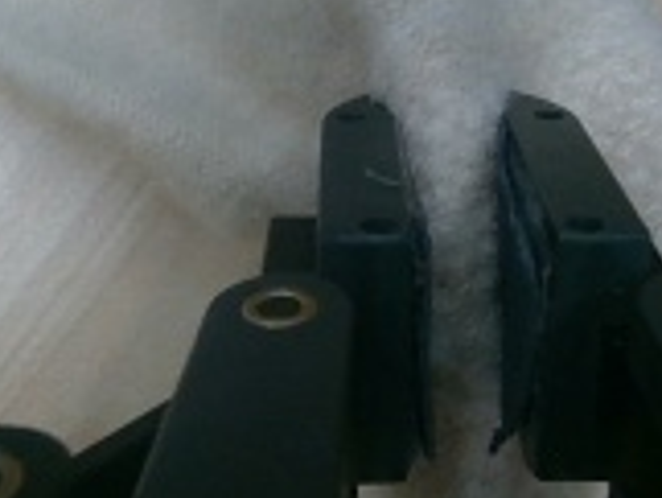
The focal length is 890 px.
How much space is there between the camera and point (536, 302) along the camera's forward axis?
82 millimetres

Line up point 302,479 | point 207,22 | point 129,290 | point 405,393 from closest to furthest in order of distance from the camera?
point 302,479 < point 405,393 < point 207,22 < point 129,290

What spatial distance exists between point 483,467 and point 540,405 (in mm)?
19

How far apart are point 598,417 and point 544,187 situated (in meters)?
0.022

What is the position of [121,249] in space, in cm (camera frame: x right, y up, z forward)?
(-3.1, 0.0, 13.7)

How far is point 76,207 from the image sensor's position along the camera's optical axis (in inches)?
5.42

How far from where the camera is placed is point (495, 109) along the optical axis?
104 millimetres

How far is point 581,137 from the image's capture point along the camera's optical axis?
9.4 centimetres

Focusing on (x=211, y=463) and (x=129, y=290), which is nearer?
(x=211, y=463)

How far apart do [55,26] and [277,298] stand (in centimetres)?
5.9

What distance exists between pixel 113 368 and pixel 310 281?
0.067m

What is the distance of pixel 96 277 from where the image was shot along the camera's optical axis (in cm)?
13.6

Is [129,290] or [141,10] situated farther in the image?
[129,290]

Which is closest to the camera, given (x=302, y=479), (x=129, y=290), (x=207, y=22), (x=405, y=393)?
(x=302, y=479)

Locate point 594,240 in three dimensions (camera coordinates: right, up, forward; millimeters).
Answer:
(23, 1, 77)

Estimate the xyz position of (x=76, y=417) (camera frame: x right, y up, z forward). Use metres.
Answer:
(-0.037, -0.024, 0.133)

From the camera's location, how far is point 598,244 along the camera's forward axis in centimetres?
7.7

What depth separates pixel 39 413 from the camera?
0.134 m

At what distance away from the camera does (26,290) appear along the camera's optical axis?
136mm

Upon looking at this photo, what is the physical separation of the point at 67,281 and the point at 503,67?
7.2cm

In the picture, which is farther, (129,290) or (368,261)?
(129,290)

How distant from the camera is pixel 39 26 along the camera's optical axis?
115 millimetres
